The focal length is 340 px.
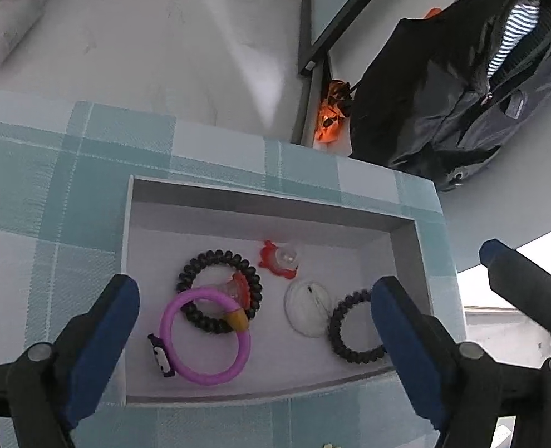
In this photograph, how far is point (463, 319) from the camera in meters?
0.312

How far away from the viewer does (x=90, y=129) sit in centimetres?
19.8

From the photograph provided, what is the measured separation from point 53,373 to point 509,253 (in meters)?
0.152

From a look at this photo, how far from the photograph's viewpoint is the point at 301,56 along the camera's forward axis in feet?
3.454

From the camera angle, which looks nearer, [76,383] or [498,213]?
[76,383]

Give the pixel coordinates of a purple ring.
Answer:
[207,338]

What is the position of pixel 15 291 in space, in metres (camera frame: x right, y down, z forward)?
(-0.139, 0.041, 0.144)

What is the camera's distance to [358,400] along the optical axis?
0.225m

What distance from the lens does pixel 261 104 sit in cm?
91.4

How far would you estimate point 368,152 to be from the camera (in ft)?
1.778

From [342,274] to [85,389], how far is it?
0.689 ft

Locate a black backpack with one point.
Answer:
(476, 75)

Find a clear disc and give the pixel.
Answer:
[306,306]

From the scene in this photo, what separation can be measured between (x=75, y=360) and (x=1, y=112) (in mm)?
199

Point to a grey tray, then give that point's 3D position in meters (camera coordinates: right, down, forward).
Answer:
[265, 197], at (-0.005, -0.013, 0.173)

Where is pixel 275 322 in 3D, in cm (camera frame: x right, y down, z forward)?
(0.0, 6.3, 21.5)

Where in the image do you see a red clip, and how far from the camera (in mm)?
[280,257], 221 mm

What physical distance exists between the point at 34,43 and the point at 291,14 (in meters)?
0.999

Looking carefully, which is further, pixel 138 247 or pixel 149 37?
pixel 149 37

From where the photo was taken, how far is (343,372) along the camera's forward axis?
0.739 feet

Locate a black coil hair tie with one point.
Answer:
(187, 276)

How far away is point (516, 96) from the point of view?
348 millimetres

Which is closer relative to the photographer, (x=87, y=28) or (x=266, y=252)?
(x=266, y=252)
